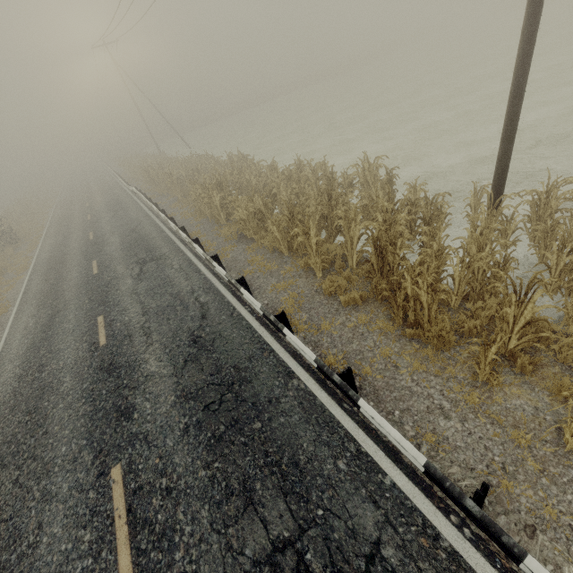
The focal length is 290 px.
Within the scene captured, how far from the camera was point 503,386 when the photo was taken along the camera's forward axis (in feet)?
14.9

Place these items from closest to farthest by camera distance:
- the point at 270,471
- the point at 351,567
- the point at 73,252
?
the point at 351,567 → the point at 270,471 → the point at 73,252

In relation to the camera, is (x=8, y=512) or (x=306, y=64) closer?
(x=8, y=512)

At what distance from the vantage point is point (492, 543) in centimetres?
328

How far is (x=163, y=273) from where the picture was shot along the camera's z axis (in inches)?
424

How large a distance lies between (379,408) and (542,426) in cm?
218

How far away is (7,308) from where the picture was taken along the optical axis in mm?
13109

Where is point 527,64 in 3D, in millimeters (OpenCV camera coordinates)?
(4741, -4354, 5629)

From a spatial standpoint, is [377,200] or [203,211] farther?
[203,211]

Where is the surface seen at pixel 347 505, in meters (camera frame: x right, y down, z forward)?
(0.81, 2.91, 3.81)

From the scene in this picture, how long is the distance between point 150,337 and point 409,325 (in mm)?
6558

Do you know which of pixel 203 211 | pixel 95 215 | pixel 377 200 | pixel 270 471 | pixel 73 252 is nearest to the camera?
pixel 270 471

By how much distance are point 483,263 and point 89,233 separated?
68.8 ft

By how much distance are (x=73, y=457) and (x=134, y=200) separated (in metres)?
20.7

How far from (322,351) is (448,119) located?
18.5 m

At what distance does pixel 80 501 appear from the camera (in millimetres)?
4855

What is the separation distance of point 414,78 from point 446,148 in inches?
978

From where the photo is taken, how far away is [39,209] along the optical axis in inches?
1321

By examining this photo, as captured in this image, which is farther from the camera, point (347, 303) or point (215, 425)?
point (347, 303)

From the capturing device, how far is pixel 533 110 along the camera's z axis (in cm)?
1448
